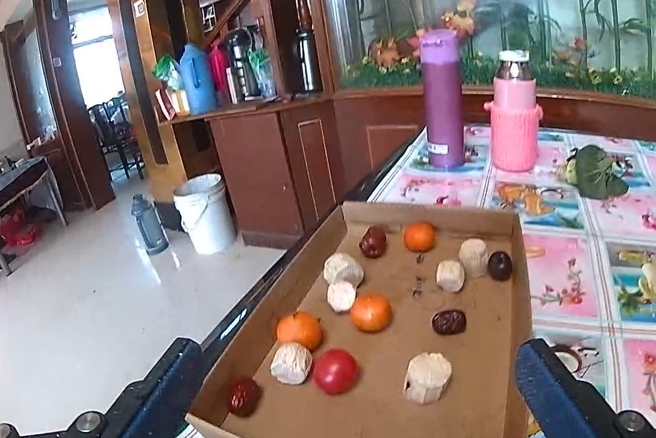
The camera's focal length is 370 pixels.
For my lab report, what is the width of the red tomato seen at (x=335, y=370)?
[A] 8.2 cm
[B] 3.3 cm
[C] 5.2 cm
[B] 3.3 cm
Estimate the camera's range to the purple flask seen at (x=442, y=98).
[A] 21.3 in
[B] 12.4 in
[A] 21.3 in
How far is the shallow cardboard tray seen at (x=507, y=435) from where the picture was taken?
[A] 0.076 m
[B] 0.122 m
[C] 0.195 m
[C] 0.195 m
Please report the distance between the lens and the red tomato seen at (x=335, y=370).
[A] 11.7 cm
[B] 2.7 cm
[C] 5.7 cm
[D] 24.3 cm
[D] 24.3 cm
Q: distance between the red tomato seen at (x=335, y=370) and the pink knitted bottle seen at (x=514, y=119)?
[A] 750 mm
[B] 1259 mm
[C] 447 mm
[C] 447 mm
